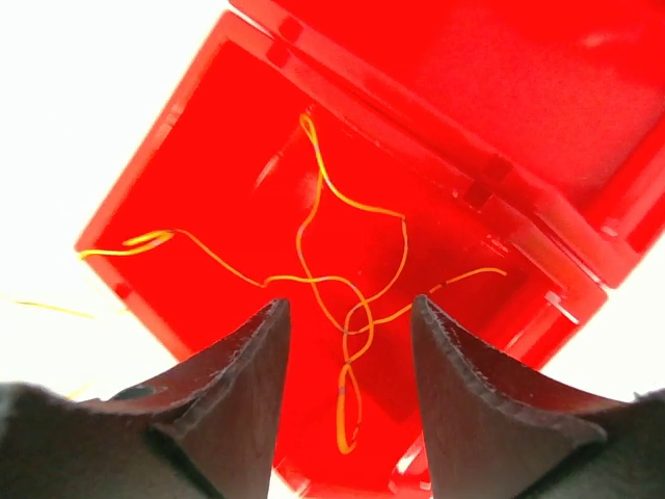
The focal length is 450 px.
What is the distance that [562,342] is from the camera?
16.6cm

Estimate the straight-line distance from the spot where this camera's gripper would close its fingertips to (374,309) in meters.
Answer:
0.078

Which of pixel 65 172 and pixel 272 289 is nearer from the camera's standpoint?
pixel 272 289

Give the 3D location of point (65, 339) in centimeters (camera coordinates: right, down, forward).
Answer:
(-17.7, 6.0, 30.2)

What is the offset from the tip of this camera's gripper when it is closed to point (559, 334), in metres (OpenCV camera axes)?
(0.081, 0.014, 0.015)

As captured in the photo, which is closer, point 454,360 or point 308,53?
point 454,360

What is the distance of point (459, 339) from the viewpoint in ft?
0.330

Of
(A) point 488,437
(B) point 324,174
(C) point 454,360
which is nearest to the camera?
(A) point 488,437

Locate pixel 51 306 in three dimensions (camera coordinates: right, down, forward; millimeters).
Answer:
(-190, 38, 308)

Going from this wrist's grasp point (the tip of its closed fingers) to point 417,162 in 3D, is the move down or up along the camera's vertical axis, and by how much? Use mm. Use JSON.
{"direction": "up", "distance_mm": 46}

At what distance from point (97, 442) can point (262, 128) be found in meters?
0.196

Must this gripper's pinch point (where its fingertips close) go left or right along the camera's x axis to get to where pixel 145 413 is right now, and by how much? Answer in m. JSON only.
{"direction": "left", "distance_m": 0.026}

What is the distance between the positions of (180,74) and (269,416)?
0.240 metres

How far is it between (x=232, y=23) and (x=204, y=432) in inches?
6.15

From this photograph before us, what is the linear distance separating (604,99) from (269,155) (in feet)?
0.540

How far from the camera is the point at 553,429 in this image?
42mm

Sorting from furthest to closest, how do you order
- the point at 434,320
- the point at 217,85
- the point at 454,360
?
the point at 217,85, the point at 434,320, the point at 454,360

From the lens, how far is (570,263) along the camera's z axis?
143mm

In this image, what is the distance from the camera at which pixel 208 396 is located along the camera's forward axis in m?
0.071

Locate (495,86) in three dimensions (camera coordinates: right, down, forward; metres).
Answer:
(0.078, -0.078, 0.209)

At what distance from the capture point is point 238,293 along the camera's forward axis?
230 millimetres

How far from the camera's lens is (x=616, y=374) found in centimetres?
18.7

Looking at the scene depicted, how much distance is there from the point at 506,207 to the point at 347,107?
0.207 feet

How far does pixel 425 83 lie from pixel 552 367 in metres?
0.149

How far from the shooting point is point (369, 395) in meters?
0.222

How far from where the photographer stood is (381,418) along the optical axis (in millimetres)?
217

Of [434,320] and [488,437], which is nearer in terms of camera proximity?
[488,437]
